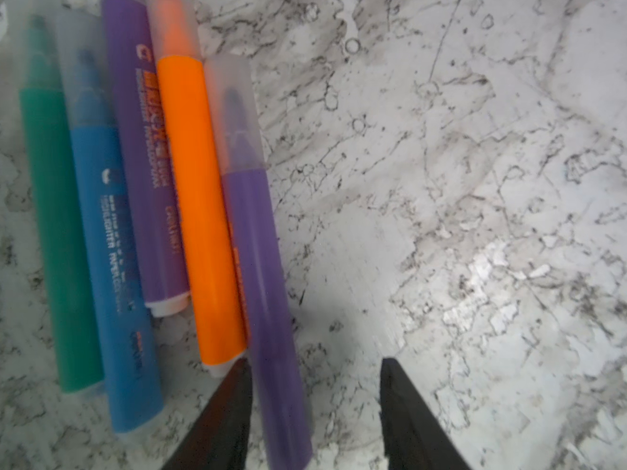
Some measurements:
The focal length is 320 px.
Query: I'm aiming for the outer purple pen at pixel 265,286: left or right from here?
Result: left
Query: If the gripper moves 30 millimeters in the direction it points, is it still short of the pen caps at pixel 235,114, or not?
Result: yes
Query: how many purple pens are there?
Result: there are two purple pens.
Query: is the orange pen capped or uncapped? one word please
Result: capped
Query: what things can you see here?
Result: i can see green, blue, purple and orange pens on a marbled surface, plus the dark tips of a gripper.
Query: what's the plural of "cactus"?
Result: cacti or cactuses
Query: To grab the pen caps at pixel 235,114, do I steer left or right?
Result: left
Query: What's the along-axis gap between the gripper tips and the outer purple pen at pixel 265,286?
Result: 17 millimeters
